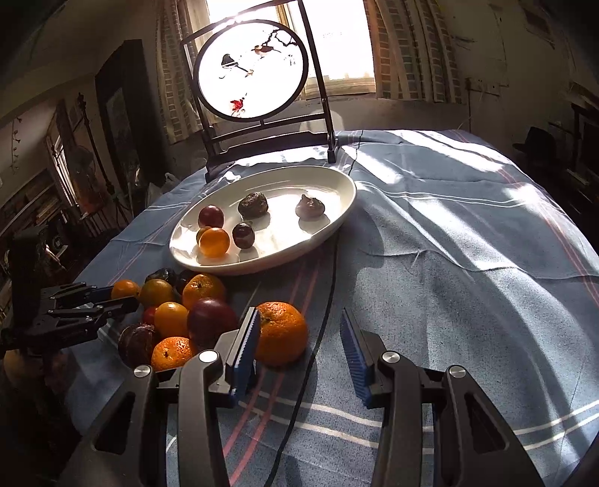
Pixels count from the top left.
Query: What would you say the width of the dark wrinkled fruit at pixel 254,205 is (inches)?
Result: About 1.7in, judging by the image.
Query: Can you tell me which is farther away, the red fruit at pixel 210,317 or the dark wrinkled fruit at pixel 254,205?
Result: I think the dark wrinkled fruit.
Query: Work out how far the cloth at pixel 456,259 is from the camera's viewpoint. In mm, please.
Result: 188mm.
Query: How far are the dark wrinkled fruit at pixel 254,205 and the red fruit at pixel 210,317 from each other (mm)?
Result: Estimated: 192mm.
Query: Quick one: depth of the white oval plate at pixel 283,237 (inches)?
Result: The depth is 10.5in.
